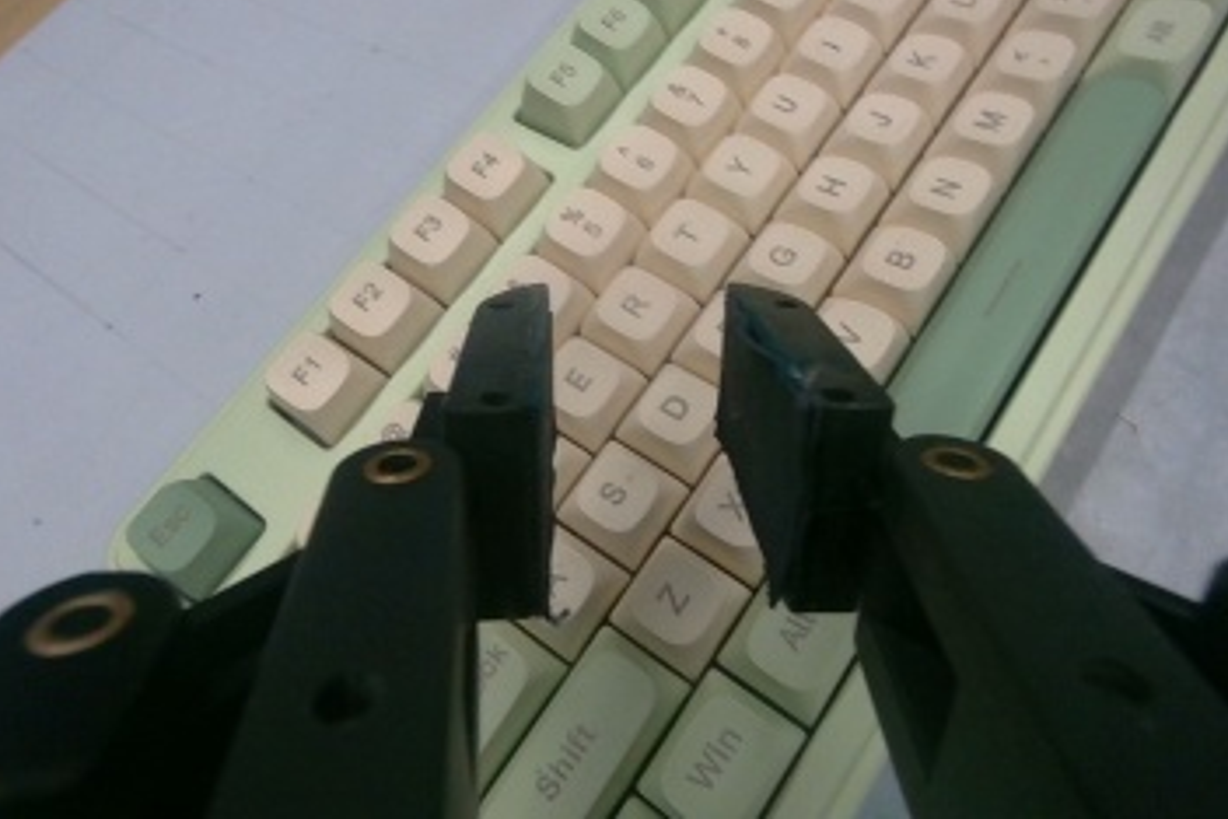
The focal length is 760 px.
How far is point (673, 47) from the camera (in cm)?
17.8
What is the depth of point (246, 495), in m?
0.151
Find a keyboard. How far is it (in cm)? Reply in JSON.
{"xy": [921, 152], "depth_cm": 15.7}
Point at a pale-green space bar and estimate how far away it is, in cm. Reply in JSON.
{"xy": [998, 309], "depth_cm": 13.5}
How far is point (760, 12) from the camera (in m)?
0.170
